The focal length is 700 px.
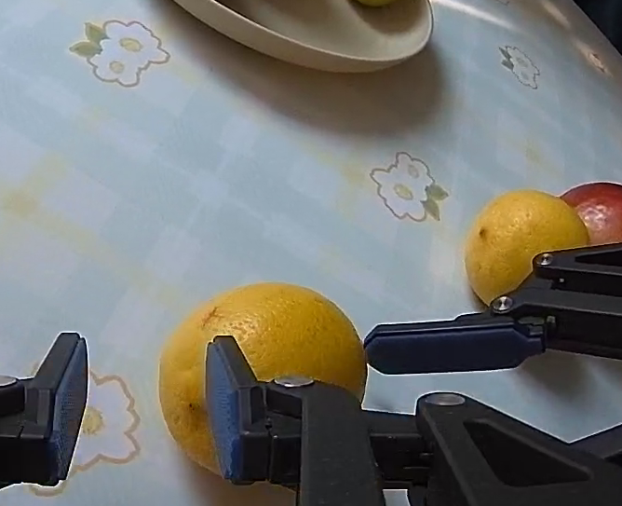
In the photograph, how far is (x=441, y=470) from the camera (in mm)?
91

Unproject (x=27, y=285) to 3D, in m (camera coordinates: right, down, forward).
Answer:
(-0.089, 0.011, 0.209)

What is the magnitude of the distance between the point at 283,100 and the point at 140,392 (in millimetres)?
168

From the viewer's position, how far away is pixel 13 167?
0.229m

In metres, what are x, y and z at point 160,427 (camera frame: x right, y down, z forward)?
(-0.045, 0.054, 0.208)

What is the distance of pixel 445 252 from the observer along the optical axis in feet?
1.057

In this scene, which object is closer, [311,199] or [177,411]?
[177,411]

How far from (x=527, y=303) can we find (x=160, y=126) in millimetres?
159

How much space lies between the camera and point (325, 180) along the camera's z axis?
30.8cm

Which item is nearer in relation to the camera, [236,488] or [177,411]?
[177,411]

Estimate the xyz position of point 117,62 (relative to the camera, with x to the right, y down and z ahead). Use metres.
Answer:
(-0.082, -0.082, 0.283)

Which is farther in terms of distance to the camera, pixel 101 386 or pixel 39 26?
pixel 39 26

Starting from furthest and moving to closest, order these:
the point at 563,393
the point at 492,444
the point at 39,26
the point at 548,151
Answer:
the point at 548,151, the point at 563,393, the point at 39,26, the point at 492,444

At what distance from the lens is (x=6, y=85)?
0.247 meters

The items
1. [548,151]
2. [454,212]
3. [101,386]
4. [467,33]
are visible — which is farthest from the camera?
[467,33]

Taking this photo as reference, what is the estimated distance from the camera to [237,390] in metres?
0.121

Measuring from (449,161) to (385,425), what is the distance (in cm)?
27.7

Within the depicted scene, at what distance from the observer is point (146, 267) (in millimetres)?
237

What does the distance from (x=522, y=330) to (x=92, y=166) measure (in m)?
0.165

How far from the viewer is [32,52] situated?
262 millimetres

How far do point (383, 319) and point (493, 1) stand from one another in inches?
14.17

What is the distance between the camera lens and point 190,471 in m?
0.205

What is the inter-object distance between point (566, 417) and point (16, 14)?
306mm
